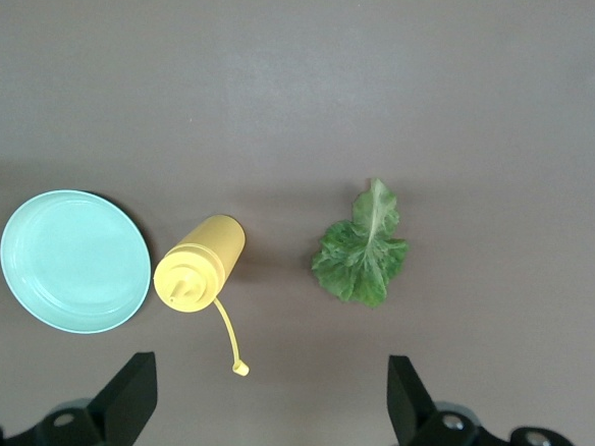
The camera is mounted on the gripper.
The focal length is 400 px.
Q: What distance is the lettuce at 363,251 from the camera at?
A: 51.2 centimeters.
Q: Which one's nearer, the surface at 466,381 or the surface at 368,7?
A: The surface at 368,7.
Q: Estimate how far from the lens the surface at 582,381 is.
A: 56.7 centimeters.
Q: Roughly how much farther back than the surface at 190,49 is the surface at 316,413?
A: 11.1 centimeters.
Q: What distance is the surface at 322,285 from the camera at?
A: 53.9 centimeters.
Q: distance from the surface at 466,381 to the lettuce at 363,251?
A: 26.1 centimeters.
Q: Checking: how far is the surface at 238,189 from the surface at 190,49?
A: 18.2 centimeters.
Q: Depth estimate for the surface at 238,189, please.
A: 51.9 centimeters.
